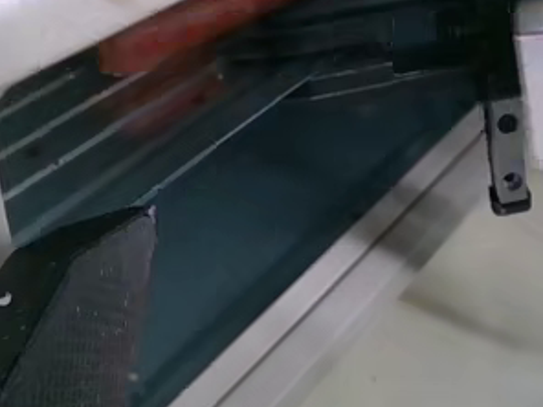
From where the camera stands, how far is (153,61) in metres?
0.207

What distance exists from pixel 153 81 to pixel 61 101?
27 mm

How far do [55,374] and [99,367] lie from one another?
1.2cm

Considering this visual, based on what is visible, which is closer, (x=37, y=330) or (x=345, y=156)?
(x=37, y=330)

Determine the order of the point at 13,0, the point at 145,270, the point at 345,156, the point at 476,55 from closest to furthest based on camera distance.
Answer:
1. the point at 13,0
2. the point at 145,270
3. the point at 476,55
4. the point at 345,156

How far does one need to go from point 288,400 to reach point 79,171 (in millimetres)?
99

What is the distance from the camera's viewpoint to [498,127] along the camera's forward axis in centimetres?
19.8

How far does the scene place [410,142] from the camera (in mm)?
289

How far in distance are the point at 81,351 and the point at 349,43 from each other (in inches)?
5.95

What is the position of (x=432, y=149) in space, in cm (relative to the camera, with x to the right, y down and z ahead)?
(6.5, -2.2, 28.8)

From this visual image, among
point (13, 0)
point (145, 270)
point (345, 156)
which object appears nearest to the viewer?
point (13, 0)

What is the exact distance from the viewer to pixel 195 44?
9.01 inches

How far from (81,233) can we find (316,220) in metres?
0.176

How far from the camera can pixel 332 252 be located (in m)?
0.258

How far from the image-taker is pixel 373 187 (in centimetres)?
27.4

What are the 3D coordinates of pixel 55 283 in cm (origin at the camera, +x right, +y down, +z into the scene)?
(-2.2, 0.8, 7.7)

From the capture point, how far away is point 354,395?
0.799 feet

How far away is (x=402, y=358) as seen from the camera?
0.834 feet

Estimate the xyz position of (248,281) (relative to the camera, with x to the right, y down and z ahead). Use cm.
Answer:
(-0.7, 2.6, 24.3)

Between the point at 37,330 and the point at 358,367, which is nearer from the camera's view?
the point at 37,330

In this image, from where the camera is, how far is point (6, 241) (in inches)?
3.53

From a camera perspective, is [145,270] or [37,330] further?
[145,270]
